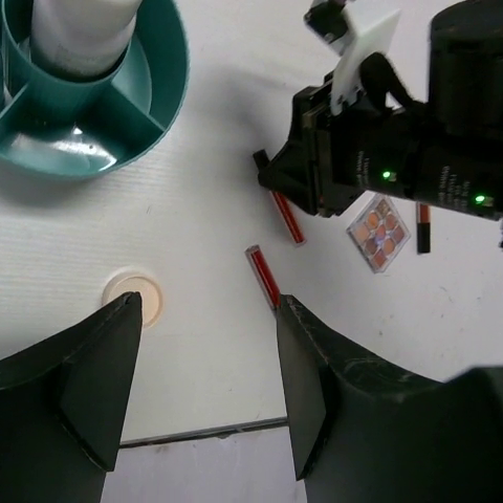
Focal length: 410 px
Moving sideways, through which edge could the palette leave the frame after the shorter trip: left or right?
Right

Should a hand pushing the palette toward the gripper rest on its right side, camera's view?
Yes

